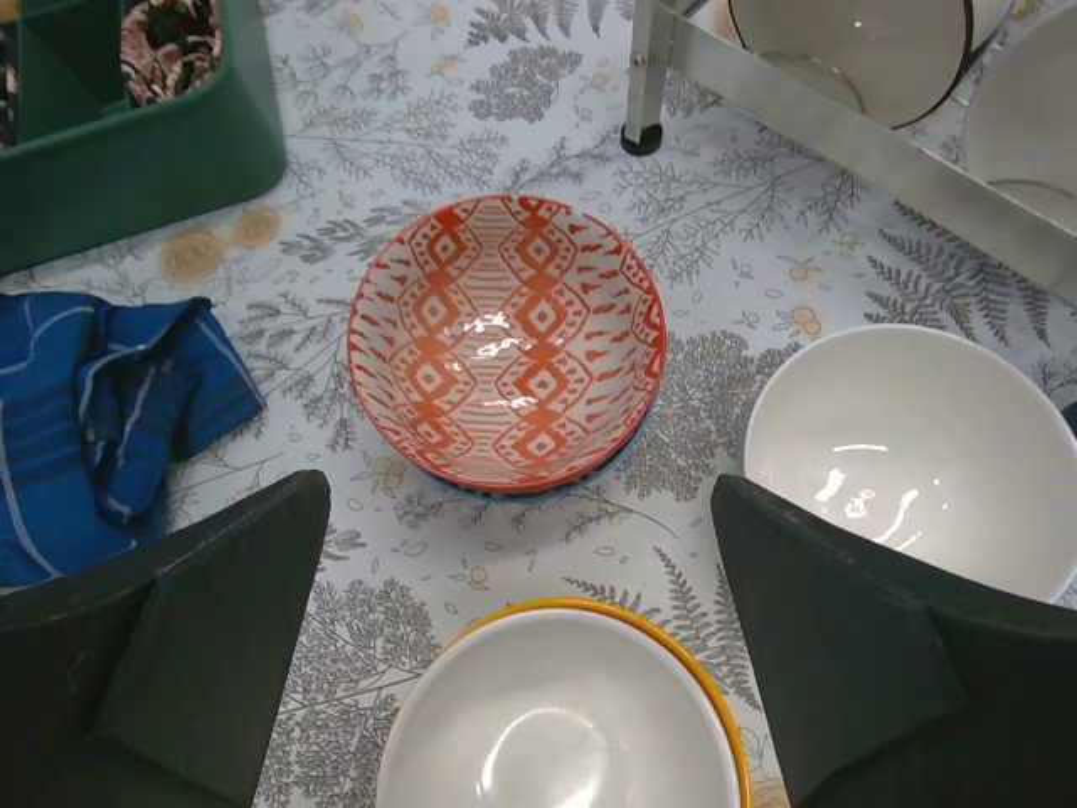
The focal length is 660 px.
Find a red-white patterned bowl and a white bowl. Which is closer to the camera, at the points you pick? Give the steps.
Red-white patterned bowl: pixel (507, 335), depth ≈ 29.1 cm
White bowl: pixel (559, 707), depth ≈ 26.3 cm
Depths: 26.3 < 29.1
Closer: white bowl
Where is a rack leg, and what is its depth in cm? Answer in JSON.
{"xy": [652, 29], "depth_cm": 29.4}
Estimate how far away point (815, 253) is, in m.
0.338
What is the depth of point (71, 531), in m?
0.272
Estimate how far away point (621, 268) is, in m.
0.256
